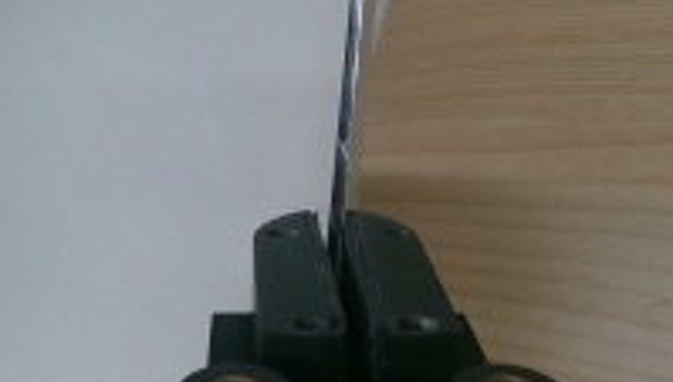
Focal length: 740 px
Distance from camera: which is greater, point x=647, y=282 or point x=245, y=376?
=> Point x=647, y=282
Distance from camera: which is greater, the tray located at x=96, y=113 or point x=495, y=265?
=> Point x=495, y=265
Distance from camera: which is greater, point x=265, y=316 or point x=607, y=25?
=> Point x=607, y=25
Distance from camera: which is greater, point x=275, y=72 or point x=539, y=153?
=> Point x=539, y=153
